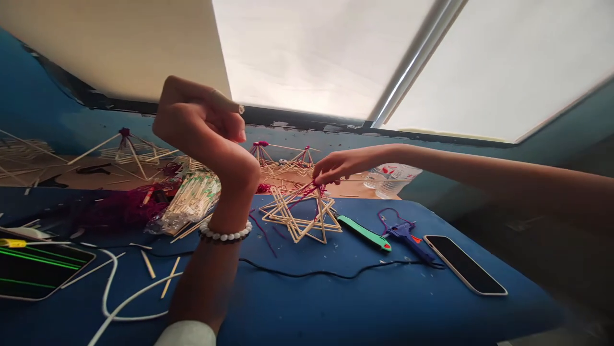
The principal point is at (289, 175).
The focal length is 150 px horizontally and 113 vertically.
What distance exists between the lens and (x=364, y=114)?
62.2 cm

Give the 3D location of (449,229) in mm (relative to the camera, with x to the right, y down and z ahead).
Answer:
(495, 224, 472)

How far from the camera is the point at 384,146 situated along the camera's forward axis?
23.7cm

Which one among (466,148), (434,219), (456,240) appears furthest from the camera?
(466,148)

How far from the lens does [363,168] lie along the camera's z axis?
0.25m

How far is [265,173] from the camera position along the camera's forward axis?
590 millimetres

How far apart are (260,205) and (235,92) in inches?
20.37

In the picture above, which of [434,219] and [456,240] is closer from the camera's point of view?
[456,240]

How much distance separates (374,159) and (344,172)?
5.3 cm

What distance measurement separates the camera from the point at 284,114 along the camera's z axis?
582 mm

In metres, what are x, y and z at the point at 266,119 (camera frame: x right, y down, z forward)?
(-0.089, -0.281, 0.588)

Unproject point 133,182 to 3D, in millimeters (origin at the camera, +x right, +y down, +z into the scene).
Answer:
(-495, 32, 484)

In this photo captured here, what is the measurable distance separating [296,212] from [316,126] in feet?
1.54

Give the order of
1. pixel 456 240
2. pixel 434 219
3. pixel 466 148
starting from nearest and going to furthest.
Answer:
pixel 456 240 < pixel 434 219 < pixel 466 148

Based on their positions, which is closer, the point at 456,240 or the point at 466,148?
the point at 456,240

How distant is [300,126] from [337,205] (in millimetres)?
425

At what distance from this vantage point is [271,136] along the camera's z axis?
64.5 centimetres

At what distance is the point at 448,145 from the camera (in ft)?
2.82

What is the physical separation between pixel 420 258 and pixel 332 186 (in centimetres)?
34.9

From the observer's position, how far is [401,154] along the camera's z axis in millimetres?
225

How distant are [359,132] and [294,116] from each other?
12.26 inches

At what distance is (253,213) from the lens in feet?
1.35
